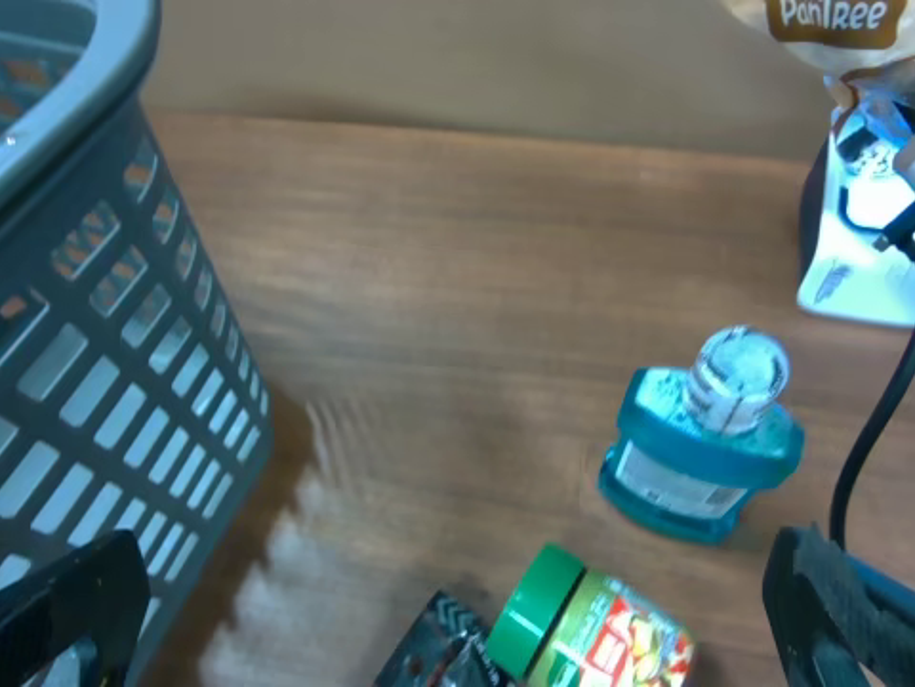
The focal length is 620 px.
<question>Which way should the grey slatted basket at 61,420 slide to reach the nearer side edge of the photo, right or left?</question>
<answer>left</answer>
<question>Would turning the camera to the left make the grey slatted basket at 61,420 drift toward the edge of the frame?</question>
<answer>no</answer>
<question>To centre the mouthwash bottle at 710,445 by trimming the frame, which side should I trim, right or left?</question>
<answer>left</answer>
